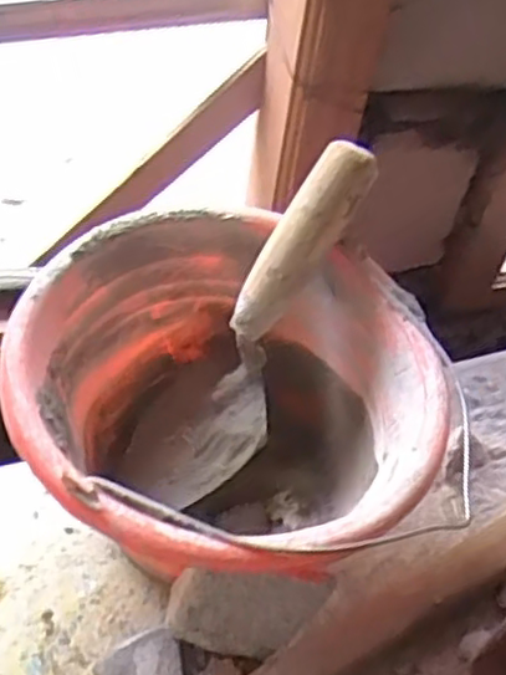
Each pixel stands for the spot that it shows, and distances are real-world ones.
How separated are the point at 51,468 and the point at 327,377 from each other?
0.227 m

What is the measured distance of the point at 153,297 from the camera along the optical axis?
554mm

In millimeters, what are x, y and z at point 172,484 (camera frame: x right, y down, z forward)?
(-55, 99, 541)

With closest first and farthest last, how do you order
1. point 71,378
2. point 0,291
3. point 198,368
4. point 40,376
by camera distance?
1. point 40,376
2. point 71,378
3. point 198,368
4. point 0,291

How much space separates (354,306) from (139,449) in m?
0.179

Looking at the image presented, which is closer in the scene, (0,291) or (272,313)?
(272,313)

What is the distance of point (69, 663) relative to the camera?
19.54 inches

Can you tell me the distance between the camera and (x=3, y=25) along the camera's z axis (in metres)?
0.569

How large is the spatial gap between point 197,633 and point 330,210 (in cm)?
26.4

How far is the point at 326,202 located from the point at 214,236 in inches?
3.54

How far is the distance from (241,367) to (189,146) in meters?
0.204

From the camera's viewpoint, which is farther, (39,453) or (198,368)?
(198,368)

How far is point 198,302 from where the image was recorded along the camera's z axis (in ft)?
1.873

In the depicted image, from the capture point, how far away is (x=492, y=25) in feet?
1.905

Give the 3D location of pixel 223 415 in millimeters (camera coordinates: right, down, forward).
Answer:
(-20, 53, 543)

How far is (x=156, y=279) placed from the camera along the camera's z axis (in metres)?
0.545

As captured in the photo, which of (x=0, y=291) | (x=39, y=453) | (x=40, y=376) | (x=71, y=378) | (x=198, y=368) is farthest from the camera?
(x=0, y=291)

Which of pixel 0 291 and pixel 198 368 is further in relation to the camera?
pixel 0 291

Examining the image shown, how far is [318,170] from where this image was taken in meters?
0.479

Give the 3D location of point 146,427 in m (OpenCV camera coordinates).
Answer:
(-0.075, 0.063, 0.563)

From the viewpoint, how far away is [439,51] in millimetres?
580

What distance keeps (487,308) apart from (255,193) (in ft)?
0.874

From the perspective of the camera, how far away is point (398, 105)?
60.4 centimetres
